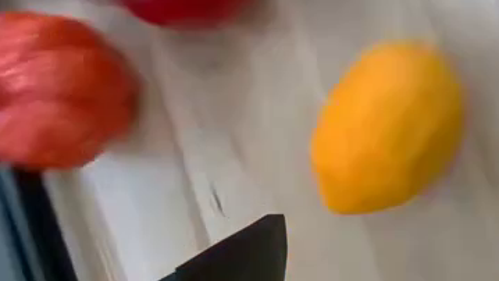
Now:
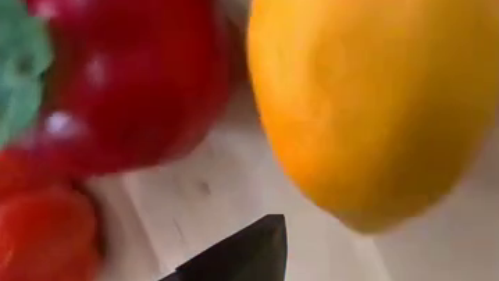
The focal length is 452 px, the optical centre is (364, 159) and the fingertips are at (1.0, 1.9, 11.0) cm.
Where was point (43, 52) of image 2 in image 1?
out of view
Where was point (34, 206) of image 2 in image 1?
[102, 58]
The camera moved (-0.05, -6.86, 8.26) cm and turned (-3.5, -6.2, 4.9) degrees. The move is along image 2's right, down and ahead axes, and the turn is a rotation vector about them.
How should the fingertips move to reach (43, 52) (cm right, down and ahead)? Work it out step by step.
In image 1: out of view, so can't triangulate
Depth ≈ 9.1 cm
Right of the camera = (x - centre x) * depth / focal length = (43 - 364) * 9.1 / 452 = -6.5 cm
Down from the camera = (y - centre y) * depth / focal length = (52 - 159) * 9.1 / 452 = -2.2 cm
From the fingertips = (right, down, depth) - fingertips = (-6.5, -2.2, 9.1) - (1.0, 1.9, 11.0) = (-7.5, -4.1, -1.9) cm
Would the fingertips close on that exact spot? no
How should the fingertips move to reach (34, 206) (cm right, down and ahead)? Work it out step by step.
In image 1: (102, 58)
Lens distortion: small
Without the rotation = (102, 58) rotated by (3.5, 6.2, -4.9) degrees = (152, 55)
Parallax in y = 55 - 206 = -151 px
Pixels from centre = 55 - 159 = -104 px
Depth = (focal length * move down - pixels from centre * move ahead) / parallax = (452 * (-6.86) - (-104) * 8.26) / (-151) = (-3100.72 - (-859.04)) / (-151) = -2241.68 / (-151) = 14.8 cm
Right of the camera ≈ -11.0 cm
Down from the camera ≈ 1.5 cm
From the fingertips = (right, down, depth) - fingertips = (-11.0, 1.5, 14.8) - (1.0, 1.9, 11.0) = (-12.0, -0.4, 3.8) cm
Would the fingertips close on that exact spot? no
